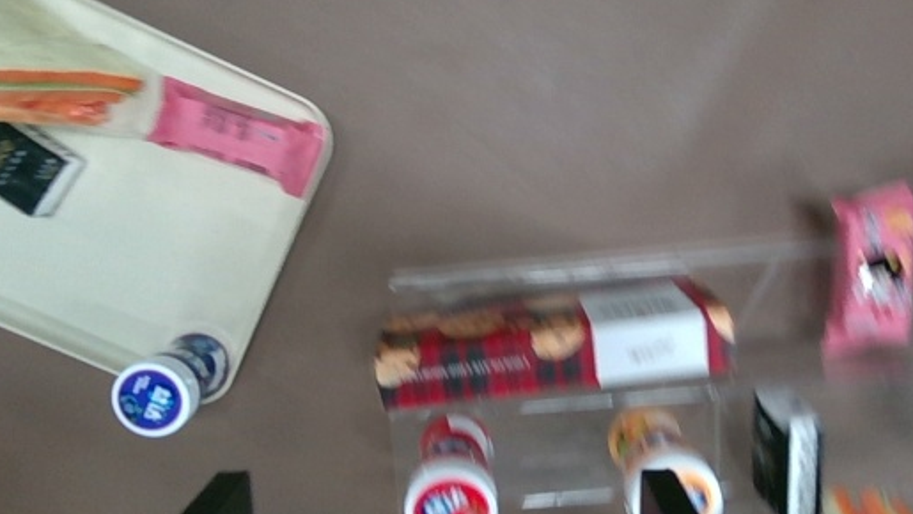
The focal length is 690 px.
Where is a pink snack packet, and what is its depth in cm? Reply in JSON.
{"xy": [880, 220], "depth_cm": 48.5}
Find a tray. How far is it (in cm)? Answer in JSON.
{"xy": [165, 243], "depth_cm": 54.1}
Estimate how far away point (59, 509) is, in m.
0.575
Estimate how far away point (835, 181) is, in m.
0.546
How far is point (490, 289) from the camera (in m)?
0.552
